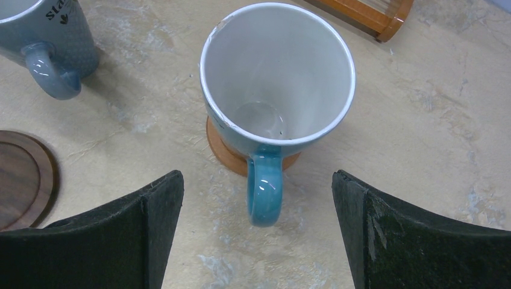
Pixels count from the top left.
<question>Distance of the tan coaster located at (229, 158) from the gripper fingertips, in mm?</question>
<answer>79 mm</answer>
<question>How far does the blue cup located at (47, 42) lie from the point of view of this shot, in mm?</question>
<answer>166 mm</answer>
<question>Relative to where the hand is now, is the blue cup located at (47, 42) left or right?</question>
<answer>left</answer>
